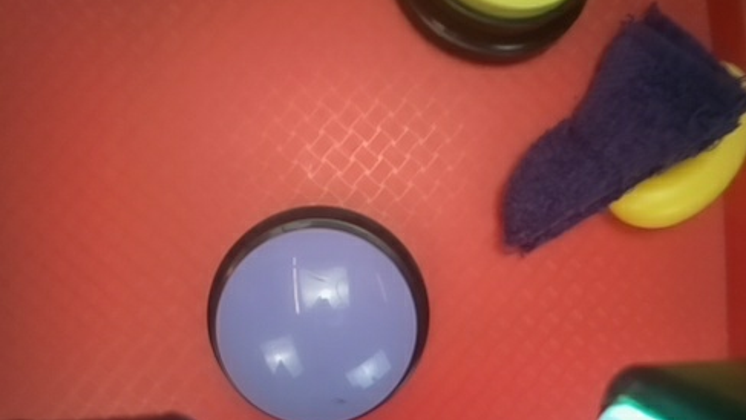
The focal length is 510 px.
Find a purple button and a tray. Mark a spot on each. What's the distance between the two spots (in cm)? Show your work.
Purple button: at (316, 327), depth ≈ 17.8 cm
Tray: at (106, 120), depth ≈ 19.5 cm
Difference in the image plane ≈ 11.9 cm
Depth difference = 19.5 − 17.8 = 1.7 cm
Straight-line distance = √(difference in the image plane² + depth difference²) = √(11.9² + 1.7²) = 12.0 cm
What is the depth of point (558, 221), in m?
0.20
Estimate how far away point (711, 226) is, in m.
0.24
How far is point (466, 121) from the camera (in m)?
0.22
